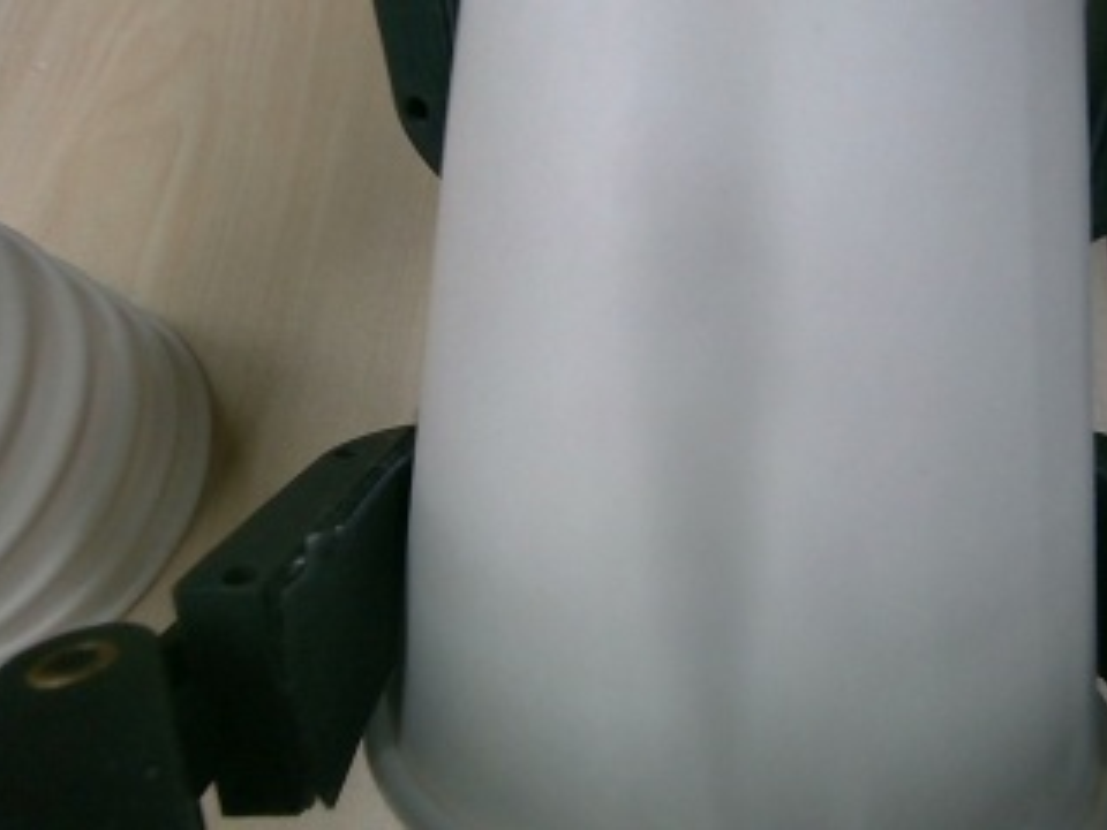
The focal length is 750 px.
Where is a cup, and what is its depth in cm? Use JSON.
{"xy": [752, 347], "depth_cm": 5.5}
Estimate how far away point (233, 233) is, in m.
0.185
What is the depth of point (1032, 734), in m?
0.062
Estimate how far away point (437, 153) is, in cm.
9.5
